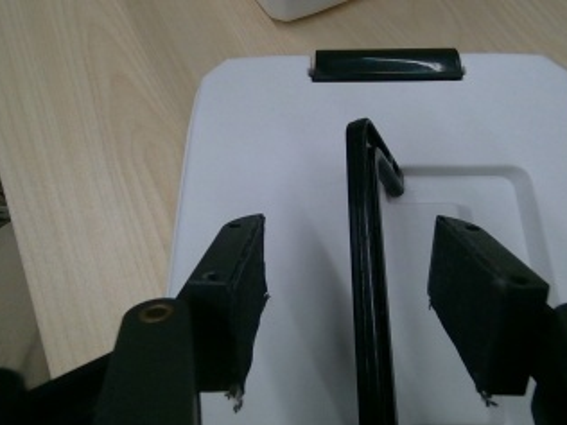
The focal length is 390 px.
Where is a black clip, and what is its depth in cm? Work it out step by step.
Position in the image: (386, 63)
Edges: (313, 65), (460, 65)
Apparent span = 460 - 313 = 147 px
Real span ≈ 6.6 cm
Distance = focal length × real span / apparent span = 390 × 6.6 / 147 = 17.5 cm
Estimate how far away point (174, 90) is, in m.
0.211
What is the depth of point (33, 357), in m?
0.243
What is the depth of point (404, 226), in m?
0.157
